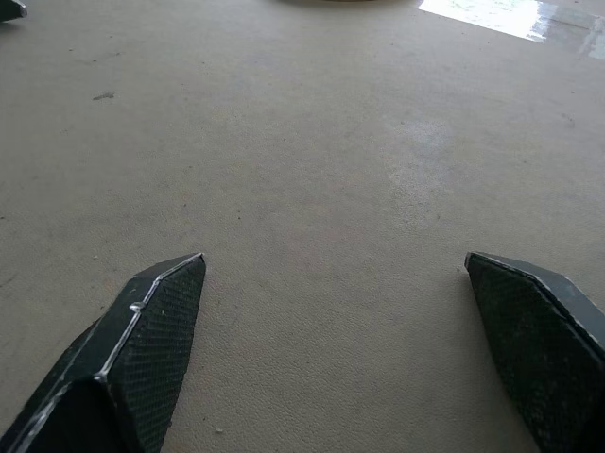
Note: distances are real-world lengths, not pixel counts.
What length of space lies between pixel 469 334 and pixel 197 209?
8.3 centimetres

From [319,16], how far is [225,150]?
130 millimetres

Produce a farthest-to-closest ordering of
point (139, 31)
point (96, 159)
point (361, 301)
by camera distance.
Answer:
point (139, 31) > point (96, 159) > point (361, 301)

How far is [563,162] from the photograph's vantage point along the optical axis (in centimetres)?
13.8

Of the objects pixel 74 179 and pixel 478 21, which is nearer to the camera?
pixel 74 179

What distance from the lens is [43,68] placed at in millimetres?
180

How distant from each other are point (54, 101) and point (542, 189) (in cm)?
19.1

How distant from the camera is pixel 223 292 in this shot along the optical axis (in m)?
0.10

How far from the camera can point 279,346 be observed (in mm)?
93

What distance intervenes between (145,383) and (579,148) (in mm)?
162

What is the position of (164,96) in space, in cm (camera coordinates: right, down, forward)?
(-5.6, -5.5, 16.3)

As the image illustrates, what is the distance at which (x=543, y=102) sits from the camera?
0.16 meters

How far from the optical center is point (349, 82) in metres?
0.17

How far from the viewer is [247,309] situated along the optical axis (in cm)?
10.1

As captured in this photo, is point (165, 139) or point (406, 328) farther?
point (165, 139)

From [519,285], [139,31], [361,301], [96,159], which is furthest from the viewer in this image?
[139,31]

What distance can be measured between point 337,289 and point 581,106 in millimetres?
140

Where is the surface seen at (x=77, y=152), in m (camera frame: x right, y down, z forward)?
(-0.080, -0.027, 0.139)

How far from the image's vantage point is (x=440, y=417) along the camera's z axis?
0.09 m

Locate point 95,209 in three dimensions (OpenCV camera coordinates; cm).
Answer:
(-6.3, -0.5, 12.0)

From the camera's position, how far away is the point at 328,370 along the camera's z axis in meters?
0.09

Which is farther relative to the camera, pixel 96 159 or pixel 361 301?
pixel 96 159
